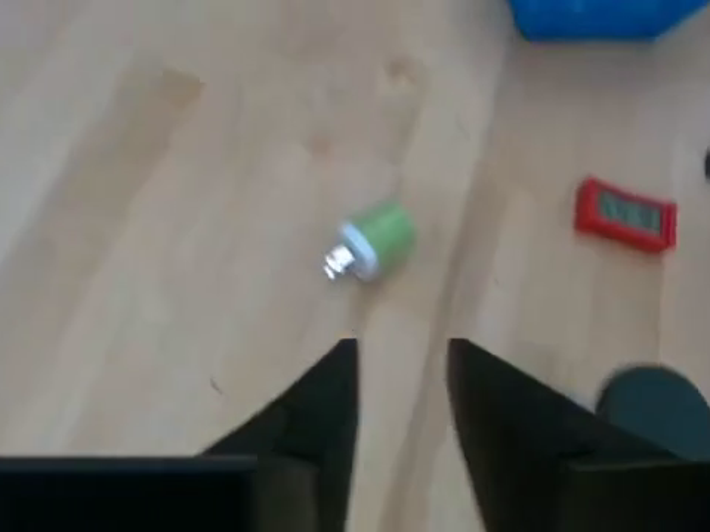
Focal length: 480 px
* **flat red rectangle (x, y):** 626,215
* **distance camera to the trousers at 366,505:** not in the image
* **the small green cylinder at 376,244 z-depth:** 255 mm
